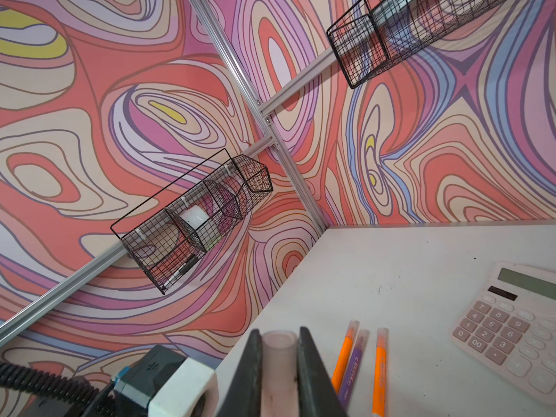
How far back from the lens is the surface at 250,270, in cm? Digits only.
75
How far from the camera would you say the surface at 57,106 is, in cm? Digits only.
52
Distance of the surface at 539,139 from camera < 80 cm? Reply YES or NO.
YES
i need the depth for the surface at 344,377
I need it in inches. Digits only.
15
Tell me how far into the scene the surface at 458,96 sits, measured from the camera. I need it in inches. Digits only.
18
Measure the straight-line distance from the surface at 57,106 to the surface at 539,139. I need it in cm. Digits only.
96
